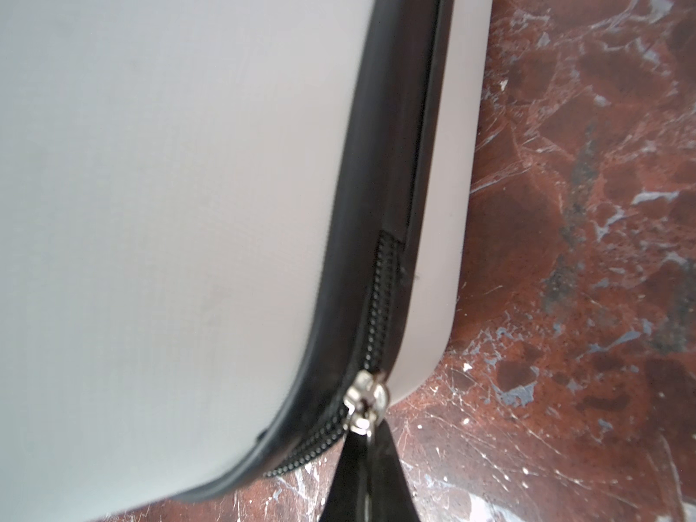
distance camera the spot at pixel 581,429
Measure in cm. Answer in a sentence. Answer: It's 12.1 centimeters away.
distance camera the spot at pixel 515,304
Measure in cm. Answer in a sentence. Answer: It's 14.7 centimeters away.
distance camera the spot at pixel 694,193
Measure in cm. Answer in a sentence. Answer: It's 11.7 centimeters away.
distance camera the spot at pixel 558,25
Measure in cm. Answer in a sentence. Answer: It's 16.6 centimeters away.
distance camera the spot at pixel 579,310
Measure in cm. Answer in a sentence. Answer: It's 13.1 centimeters away.
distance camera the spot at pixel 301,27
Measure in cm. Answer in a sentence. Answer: It's 6.4 centimeters away.
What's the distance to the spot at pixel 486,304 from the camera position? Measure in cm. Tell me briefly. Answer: Maybe 15.4 centimeters.
